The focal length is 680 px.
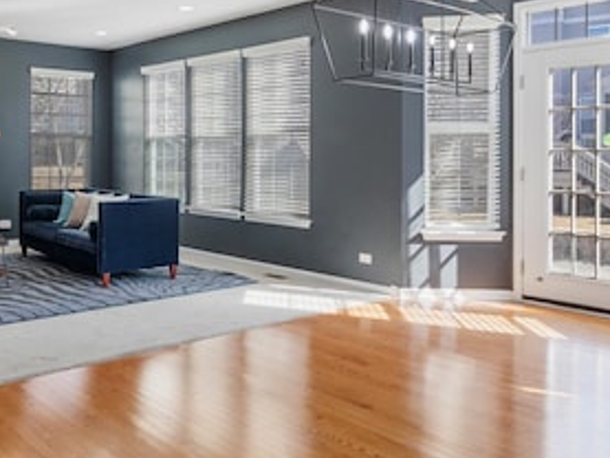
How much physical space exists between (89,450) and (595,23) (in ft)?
15.3

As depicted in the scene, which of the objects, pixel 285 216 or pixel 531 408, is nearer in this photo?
pixel 531 408

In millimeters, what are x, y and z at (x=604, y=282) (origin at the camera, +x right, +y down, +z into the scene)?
(2158, 364, 5544)

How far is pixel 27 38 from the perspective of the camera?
7.93 metres

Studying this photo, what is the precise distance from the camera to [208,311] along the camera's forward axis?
5.23 meters

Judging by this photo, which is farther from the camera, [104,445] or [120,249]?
[120,249]

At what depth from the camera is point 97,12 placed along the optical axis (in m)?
6.60

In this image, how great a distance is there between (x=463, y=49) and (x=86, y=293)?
3.83 m

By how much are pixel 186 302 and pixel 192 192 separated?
275 centimetres

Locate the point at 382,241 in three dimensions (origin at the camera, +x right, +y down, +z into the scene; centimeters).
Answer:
(62, 8, 610)

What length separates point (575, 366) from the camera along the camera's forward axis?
429cm

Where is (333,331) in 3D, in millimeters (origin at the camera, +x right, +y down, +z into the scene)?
(162, 683, 4850)

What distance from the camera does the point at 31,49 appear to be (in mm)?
8137

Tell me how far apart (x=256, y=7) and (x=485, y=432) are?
480cm

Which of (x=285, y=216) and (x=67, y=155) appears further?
(x=67, y=155)

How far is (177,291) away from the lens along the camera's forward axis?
583 centimetres

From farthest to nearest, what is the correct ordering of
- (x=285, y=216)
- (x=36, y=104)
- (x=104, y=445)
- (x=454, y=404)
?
(x=36, y=104) > (x=285, y=216) > (x=454, y=404) > (x=104, y=445)

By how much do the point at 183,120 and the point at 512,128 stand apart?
3.79 metres

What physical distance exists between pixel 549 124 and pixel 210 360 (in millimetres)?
3304

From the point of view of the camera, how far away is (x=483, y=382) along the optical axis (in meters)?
3.94

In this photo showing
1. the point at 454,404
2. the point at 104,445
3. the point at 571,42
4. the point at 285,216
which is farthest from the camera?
the point at 285,216

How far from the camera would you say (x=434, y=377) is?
3.97m

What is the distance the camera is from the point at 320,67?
6502 mm
